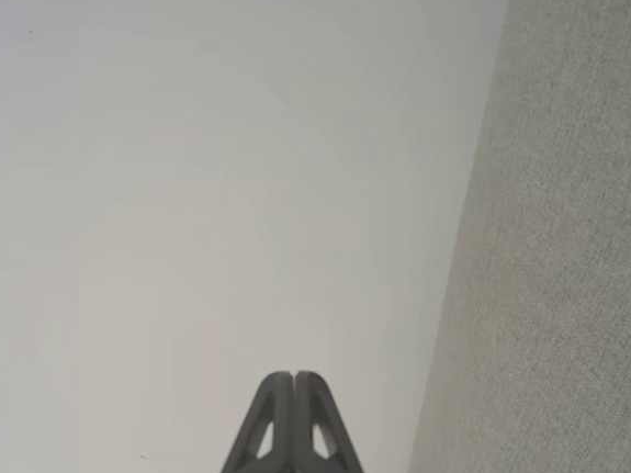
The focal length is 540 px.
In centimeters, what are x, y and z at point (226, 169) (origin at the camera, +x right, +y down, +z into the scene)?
(-8.8, -6.5, 53.9)

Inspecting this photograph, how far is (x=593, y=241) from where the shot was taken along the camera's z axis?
0.702 ft

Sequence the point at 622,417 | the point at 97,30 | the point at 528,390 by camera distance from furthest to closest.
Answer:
1. the point at 97,30
2. the point at 528,390
3. the point at 622,417

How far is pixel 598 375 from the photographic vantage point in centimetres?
20.2

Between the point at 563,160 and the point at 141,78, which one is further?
the point at 141,78

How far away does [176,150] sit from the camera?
0.526 m

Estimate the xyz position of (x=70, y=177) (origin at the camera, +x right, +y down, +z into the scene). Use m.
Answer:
(-0.238, -0.057, 0.521)

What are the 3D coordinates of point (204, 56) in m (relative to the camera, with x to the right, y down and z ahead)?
(-0.102, -0.163, 0.507)

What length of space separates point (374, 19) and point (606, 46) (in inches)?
13.23

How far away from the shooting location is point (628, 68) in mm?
202

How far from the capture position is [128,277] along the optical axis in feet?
1.844

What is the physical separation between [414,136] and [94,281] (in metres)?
0.365

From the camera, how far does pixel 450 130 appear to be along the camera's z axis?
57.1 centimetres

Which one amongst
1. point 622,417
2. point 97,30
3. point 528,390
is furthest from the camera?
point 97,30

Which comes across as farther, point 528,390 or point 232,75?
point 232,75

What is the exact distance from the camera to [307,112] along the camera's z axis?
53.9 centimetres

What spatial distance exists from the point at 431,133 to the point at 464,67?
6.8 cm

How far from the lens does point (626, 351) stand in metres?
0.189

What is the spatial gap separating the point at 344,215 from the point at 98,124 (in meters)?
0.256

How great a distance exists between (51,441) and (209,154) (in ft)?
1.369

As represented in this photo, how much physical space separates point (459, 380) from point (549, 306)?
114 millimetres

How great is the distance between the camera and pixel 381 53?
0.535 meters

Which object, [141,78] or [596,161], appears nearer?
[596,161]
